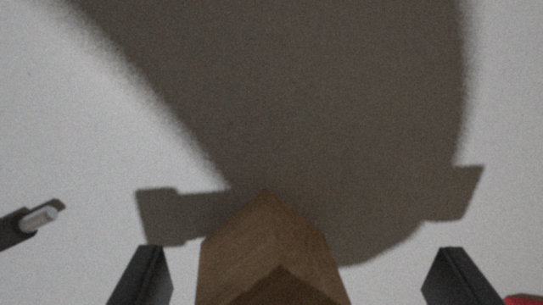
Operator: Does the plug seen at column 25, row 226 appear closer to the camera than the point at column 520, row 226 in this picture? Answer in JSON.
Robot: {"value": true}
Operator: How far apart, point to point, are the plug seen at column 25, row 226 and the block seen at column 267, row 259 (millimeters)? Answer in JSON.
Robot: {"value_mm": 80}
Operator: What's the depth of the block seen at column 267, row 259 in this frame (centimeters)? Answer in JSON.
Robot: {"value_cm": 8.4}
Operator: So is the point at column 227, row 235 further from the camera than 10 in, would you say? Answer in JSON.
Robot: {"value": false}
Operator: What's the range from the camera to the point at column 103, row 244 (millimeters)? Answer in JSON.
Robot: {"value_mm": 113}
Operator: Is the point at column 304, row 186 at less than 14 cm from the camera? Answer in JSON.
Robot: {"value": true}
